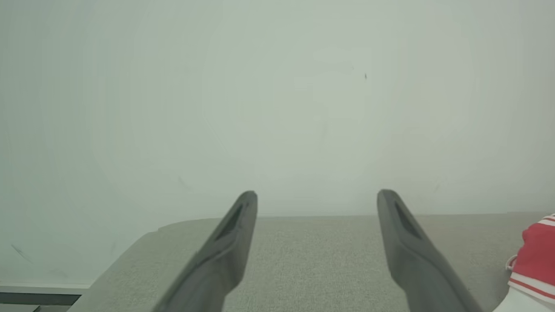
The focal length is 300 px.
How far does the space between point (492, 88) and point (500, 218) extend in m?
0.287

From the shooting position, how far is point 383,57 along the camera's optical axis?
59.6cm

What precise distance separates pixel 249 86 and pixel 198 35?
0.449 feet

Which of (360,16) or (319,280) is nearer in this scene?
(319,280)

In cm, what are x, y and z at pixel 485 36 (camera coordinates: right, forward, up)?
(42.1, 56.5, 24.6)

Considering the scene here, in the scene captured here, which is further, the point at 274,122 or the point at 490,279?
the point at 274,122

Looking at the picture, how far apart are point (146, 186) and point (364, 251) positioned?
0.530 metres

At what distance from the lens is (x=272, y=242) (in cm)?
43.8

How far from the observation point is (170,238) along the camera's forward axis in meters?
0.502

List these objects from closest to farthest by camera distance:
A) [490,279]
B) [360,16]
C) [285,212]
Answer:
[490,279] < [360,16] < [285,212]

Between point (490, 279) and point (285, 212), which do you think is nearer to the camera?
point (490, 279)

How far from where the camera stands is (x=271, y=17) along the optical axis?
60.6 cm

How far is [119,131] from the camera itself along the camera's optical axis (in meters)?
0.684

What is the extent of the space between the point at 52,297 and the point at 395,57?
3.445 ft

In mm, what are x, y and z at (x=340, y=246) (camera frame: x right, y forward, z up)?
(92, 408, -133)

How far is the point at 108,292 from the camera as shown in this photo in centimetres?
38.1

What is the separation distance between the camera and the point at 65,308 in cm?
79.6

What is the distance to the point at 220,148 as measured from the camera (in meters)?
0.670

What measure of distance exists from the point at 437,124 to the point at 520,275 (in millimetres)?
415

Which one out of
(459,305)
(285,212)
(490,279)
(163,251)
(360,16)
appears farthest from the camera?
(285,212)

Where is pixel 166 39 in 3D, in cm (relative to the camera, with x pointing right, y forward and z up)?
(-21.6, 63.4, 23.0)

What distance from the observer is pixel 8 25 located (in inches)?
25.77

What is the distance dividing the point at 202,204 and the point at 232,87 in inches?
10.89
